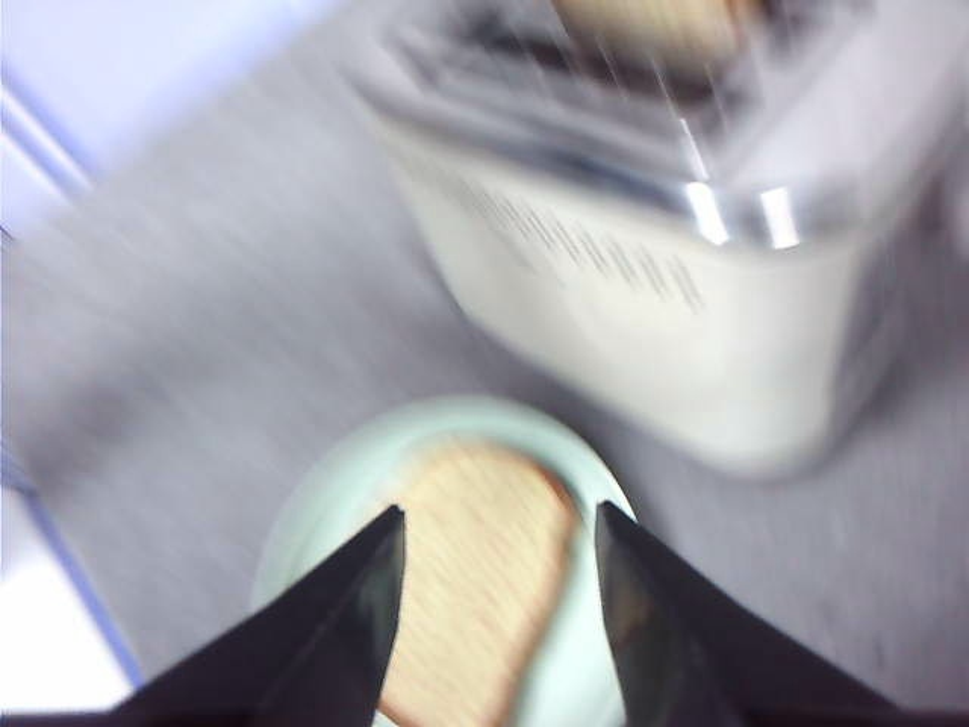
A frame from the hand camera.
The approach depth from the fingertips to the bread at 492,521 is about 0.19 meters.
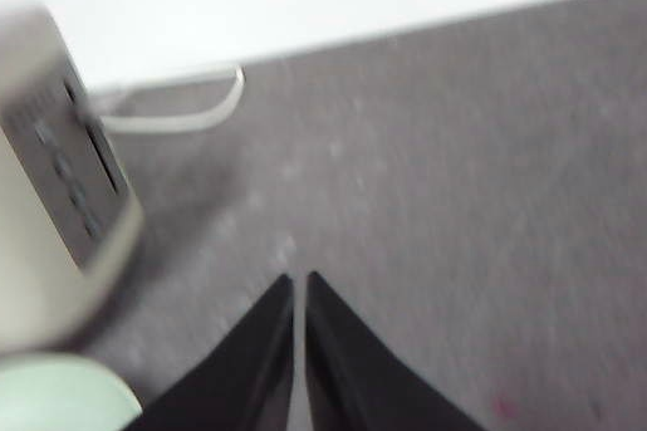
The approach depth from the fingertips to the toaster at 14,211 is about 0.17 meters.
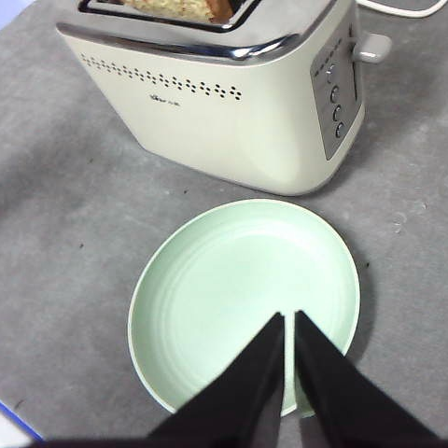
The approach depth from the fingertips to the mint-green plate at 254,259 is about 0.25 meters.
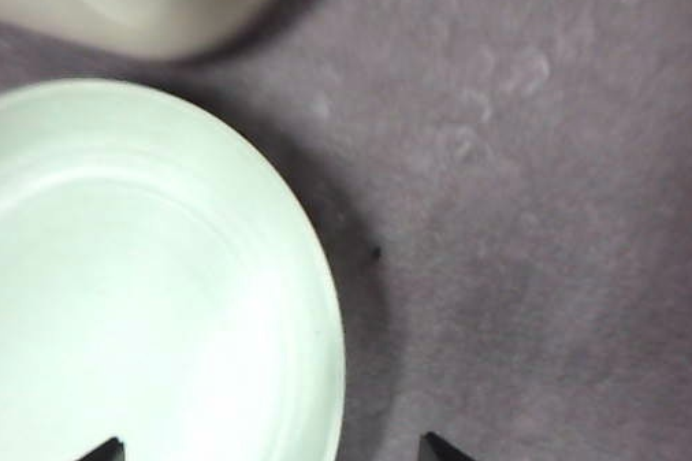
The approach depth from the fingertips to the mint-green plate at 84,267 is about 0.12 meters.
